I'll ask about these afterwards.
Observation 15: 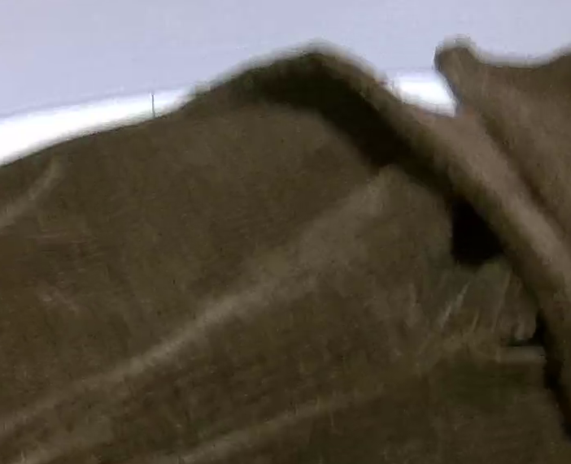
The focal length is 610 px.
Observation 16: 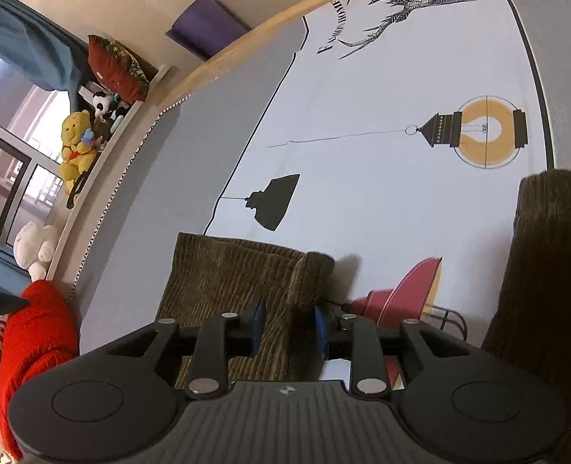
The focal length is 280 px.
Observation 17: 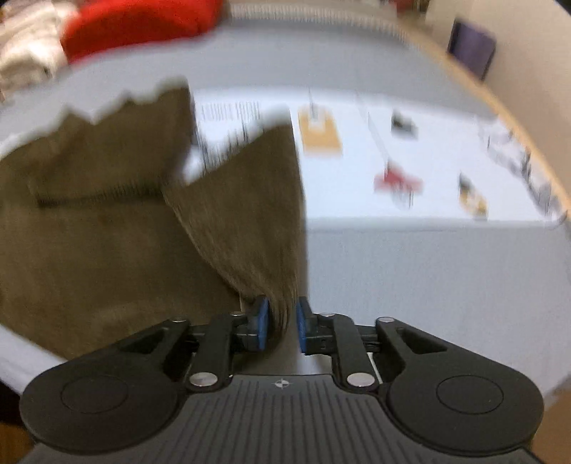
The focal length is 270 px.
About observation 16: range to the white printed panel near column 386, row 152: 0.20 metres
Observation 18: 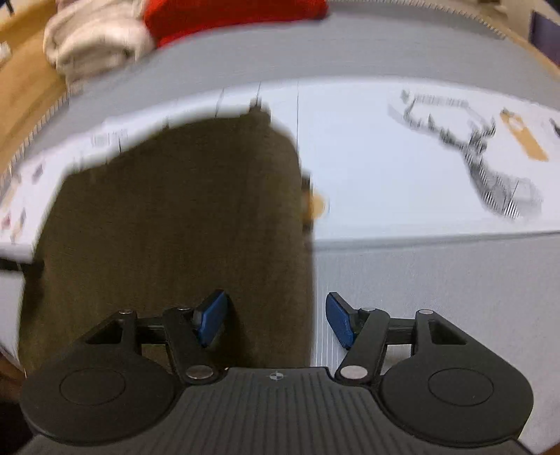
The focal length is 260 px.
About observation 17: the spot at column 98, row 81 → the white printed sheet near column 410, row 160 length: 0.83 metres
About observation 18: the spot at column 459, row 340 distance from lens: 0.07 metres
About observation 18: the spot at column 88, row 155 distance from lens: 0.44 metres
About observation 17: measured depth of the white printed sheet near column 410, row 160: 0.37 metres
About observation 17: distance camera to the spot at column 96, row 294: 0.19 metres
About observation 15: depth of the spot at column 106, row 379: 0.23 metres
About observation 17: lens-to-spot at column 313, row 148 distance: 0.36 metres
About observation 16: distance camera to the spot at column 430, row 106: 0.19 metres
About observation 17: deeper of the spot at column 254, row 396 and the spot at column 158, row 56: the spot at column 158, row 56
